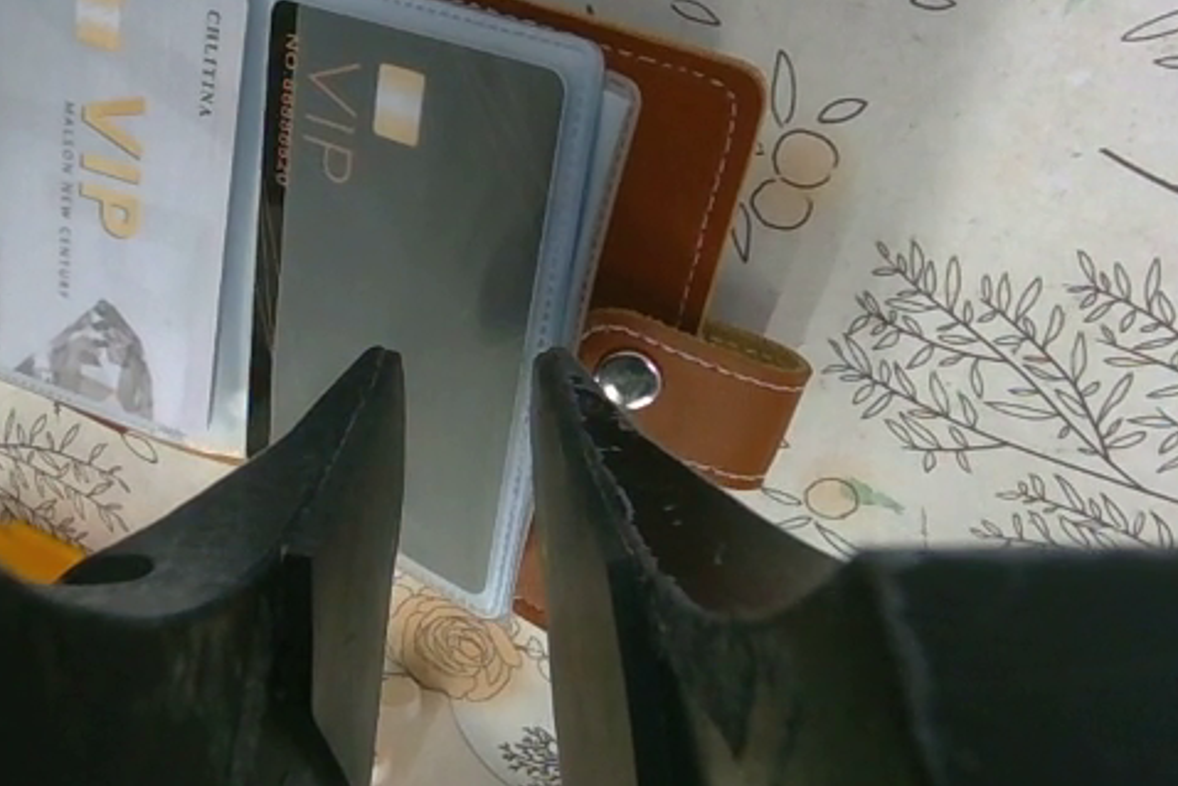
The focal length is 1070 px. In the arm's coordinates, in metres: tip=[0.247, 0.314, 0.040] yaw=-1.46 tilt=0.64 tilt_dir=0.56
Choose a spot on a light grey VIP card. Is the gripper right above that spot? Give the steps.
Light grey VIP card: at (102, 38)
Going straight down, the gripper lands at: (499, 327)
Offset right in the picture ~ -0.071 m
Offset up in the picture ~ 0.041 m
Picture right, in the arm's axes = (cos(yaw), sin(yaw)) = (cos(-1.46), sin(-1.46)) = (0.111, -0.994)
Picture up, in the arm's axes = (-sin(yaw), cos(yaw)) = (0.994, 0.111)
Move = offset right * picture right + offset up * picture up = -0.071 * (0.111, -0.994) + 0.041 * (0.994, 0.111) = (0.033, 0.075) m
New position = tip + move = (0.247, 0.314) + (0.033, 0.075) = (0.280, 0.389) m
Distance to move = sqrt(0.033**2 + 0.075**2) = 0.082 m
Lined up (within 0.02 m)? 0.082 >= 0.02, so no
